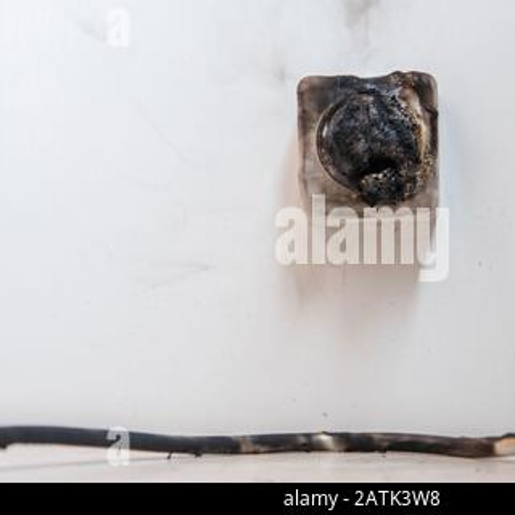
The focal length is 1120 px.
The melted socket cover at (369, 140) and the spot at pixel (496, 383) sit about 15 centimeters from each other.
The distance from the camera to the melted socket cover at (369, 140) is 57 centimeters.
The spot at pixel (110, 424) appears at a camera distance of 62 centimeters.
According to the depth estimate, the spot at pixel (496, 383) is 62 centimeters from the camera.
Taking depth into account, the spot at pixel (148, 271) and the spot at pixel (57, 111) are 10 centimeters apart.
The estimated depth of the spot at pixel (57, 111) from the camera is 63 centimeters.
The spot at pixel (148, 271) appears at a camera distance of 62 centimeters.
